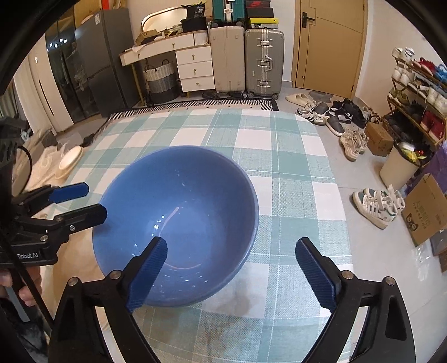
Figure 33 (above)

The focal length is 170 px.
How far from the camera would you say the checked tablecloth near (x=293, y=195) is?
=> Around 29.0 cm.
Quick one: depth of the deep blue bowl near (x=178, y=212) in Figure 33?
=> It's about 24.3 cm away.
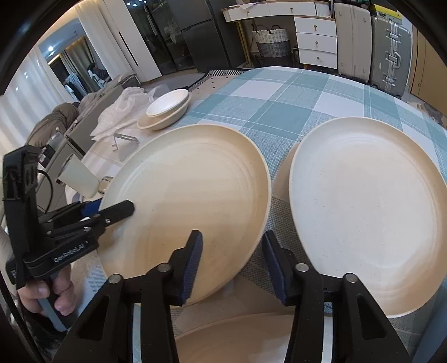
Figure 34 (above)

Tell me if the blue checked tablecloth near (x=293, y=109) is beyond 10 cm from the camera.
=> Yes
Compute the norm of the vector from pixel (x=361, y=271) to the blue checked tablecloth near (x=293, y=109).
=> About 23.2 cm.
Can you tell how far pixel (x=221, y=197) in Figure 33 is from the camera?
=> Looks like 21.8 cm.
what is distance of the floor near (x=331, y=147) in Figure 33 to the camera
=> I'd say 113.4 cm.
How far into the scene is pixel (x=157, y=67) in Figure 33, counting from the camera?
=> It's roughly 146.6 cm from the lens.
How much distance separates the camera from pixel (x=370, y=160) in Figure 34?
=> Depth: 14.4 cm.
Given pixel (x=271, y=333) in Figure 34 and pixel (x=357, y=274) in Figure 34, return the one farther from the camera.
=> Probably pixel (x=357, y=274) in Figure 34.
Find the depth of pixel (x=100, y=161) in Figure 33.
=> Maybe 39.6 cm.
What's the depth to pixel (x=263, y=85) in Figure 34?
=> It's 29.2 cm away.
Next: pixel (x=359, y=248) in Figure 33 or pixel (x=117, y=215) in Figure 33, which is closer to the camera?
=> Pixel (x=117, y=215) in Figure 33 is nearer the lens.
